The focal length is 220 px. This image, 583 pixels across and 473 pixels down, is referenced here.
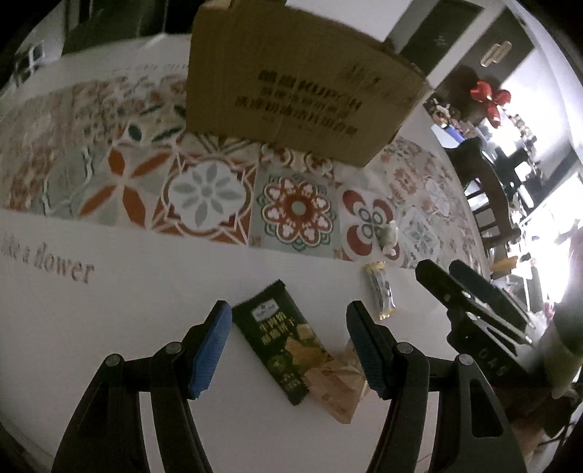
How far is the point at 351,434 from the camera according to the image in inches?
5.83

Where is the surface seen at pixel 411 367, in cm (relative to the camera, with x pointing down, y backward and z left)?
(4.2, -6.2, -4.3)

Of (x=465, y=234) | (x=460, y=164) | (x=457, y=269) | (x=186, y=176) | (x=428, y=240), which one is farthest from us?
(x=460, y=164)

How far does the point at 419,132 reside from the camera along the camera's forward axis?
429 millimetres

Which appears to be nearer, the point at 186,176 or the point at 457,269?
the point at 457,269

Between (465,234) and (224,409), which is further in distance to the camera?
(465,234)

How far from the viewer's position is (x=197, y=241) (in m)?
0.176

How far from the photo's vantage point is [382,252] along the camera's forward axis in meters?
0.235

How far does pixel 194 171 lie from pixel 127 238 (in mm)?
92

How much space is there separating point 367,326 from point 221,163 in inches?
7.96

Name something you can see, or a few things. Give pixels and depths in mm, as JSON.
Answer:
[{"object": "table", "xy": [109, 328], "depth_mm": 125}, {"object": "dark green flat packet", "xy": [282, 335], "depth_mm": 159}, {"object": "small white bar", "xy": [381, 291], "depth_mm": 202}, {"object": "flower mat", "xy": [208, 193], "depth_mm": 196}, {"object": "box", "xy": [292, 84], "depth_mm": 164}]

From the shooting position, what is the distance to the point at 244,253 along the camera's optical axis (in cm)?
18.6

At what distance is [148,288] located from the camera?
14.9 centimetres

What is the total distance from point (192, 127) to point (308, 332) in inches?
9.37

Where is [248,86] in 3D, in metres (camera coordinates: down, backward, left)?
(-0.148, -0.165, 0.037)

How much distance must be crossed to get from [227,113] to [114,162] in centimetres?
13.5

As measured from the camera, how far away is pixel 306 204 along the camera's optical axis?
0.739 ft

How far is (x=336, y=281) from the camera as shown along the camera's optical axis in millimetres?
203
